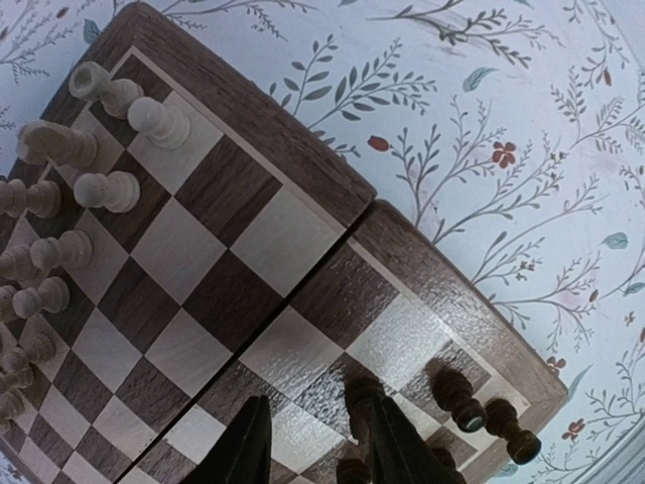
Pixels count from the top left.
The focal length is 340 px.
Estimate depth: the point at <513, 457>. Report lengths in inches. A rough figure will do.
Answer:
4 inches
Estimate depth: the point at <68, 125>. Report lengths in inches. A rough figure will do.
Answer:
5 inches
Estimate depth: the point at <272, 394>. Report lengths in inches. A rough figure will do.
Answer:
5 inches
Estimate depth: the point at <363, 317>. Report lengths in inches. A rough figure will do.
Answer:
5 inches
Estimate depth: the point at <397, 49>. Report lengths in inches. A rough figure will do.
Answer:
6 inches
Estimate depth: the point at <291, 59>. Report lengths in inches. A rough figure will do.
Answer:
6 inches
